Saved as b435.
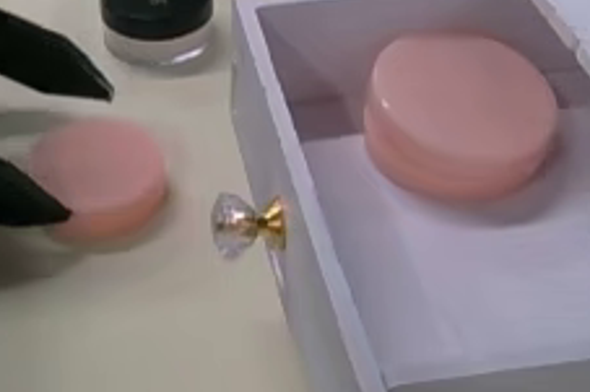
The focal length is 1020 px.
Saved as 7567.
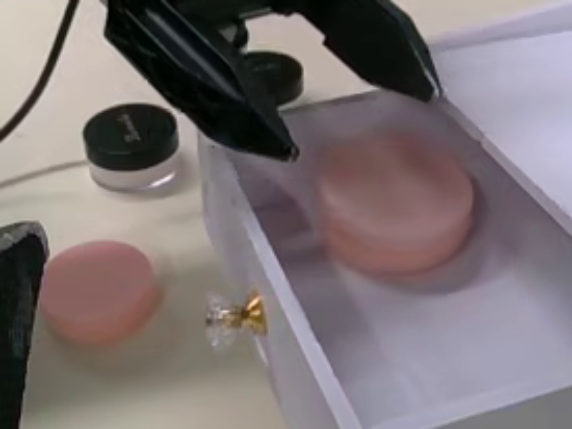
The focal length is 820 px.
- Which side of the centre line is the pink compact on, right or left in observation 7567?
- right
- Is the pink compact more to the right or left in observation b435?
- right
